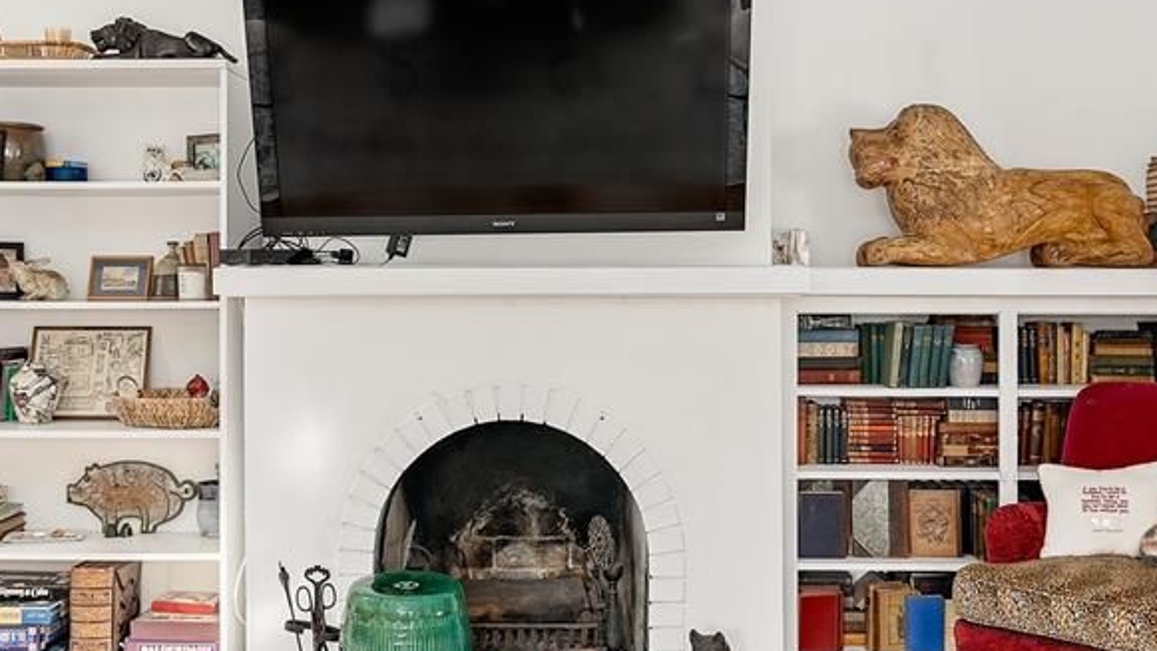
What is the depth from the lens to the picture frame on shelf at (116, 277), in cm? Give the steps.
Opposite edges: (88, 278), (154, 277)
Actual size parallel to the image plane: about 21.1 cm
Apparent size = sqrt((154 - 88)^2 + (278 - 277)^2) = 66 px
Focal length: about 1390 px
Depth = focal length * actual size / apparent size = 1390 * 21.1 / 66 = 444.4 cm
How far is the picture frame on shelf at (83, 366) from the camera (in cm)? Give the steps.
Opposite edges: (29, 358), (151, 358)
Actual size parallel to the image plane: about 38.7 cm
Apparent size = 151 - 29 = 122 px
Depth = focal length * actual size / apparent size = 1390 * 38.7 / 122 = 440.9 cm
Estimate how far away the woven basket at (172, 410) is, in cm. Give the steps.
Opposite edges: (112, 409), (219, 409)
Actual size parallel to the image plane: about 31.6 cm
Apparent size = 219 - 112 = 107 px
Depth = focal length * actual size / apparent size = 1390 * 31.6 / 107 = 410.5 cm
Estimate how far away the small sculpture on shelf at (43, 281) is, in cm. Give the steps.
Opposite edges: (11, 278), (66, 278)
Actual size parallel to the image plane: about 16.6 cm
Apparent size = 66 - 11 = 55 px
Depth = focal length * actual size / apparent size = 1390 * 16.6 / 55 = 419.5 cm
